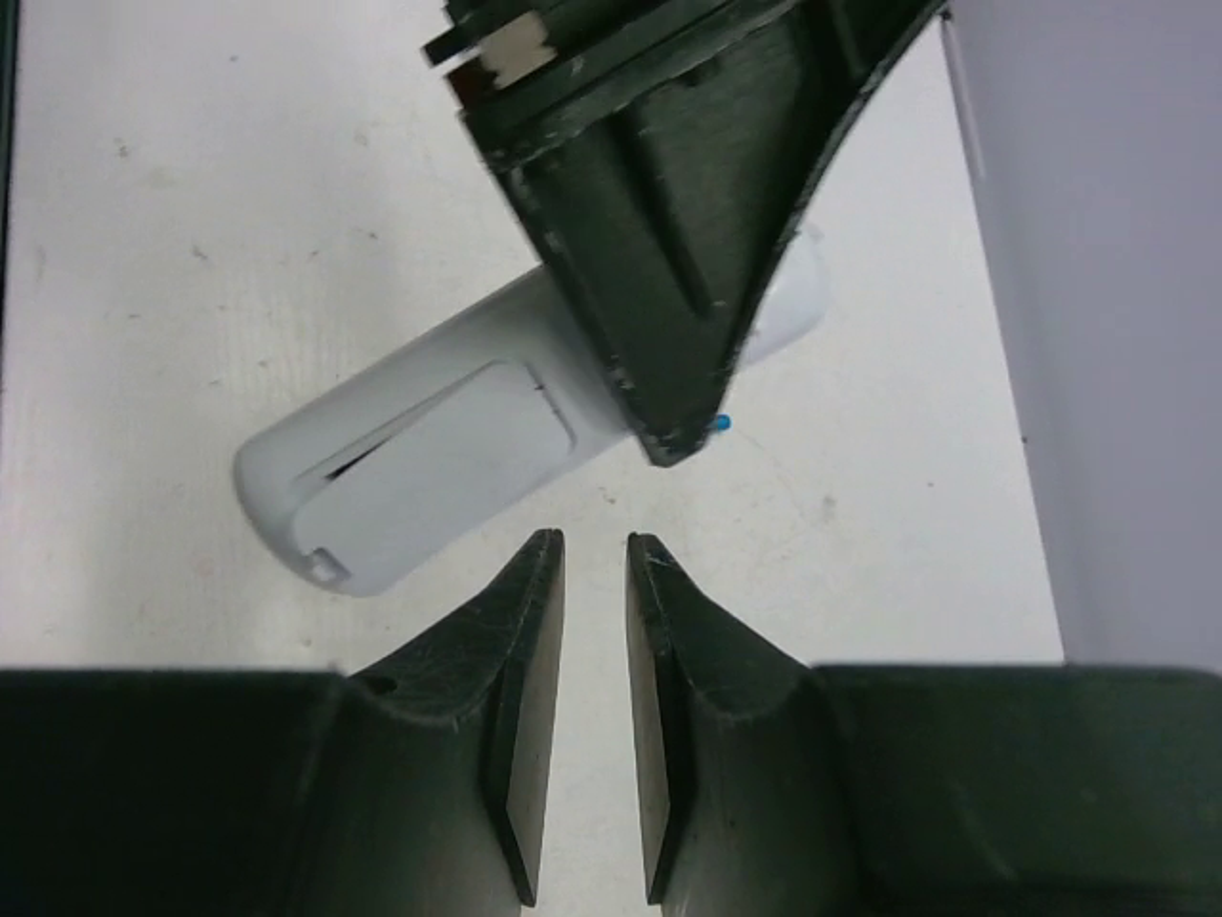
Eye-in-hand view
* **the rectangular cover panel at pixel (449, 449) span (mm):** 60
